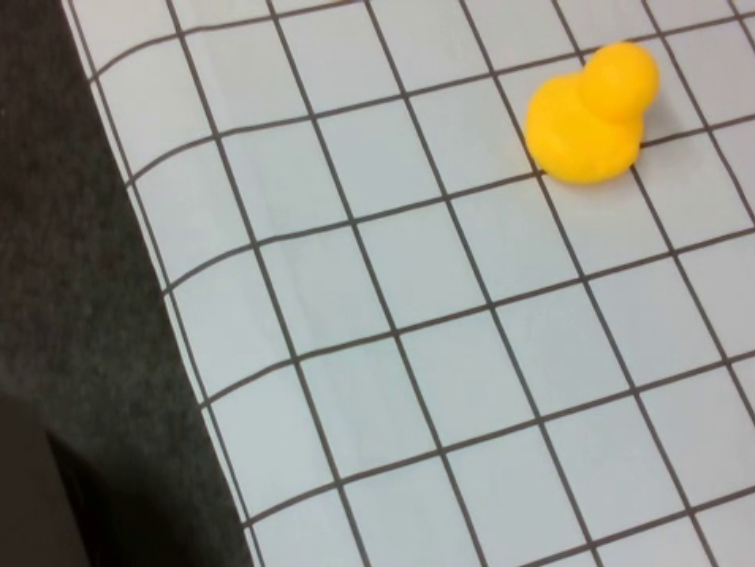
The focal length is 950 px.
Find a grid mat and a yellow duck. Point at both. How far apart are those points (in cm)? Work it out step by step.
Grid mat: at (466, 398), depth ≈ 36.2 cm
Yellow duck: at (594, 114), depth ≈ 37.6 cm
Difference across the image ≈ 12.2 cm
Depth difference = 37.6 - 36.2 = 1.4 cm
Straight-line distance = sqrt(difference across the image^2 + depth difference^2) = sqrt(12.2^2 + 1.4^2) = 12.3 cm
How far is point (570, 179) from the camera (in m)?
0.39
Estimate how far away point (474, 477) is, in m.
0.35
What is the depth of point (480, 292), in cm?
37.5
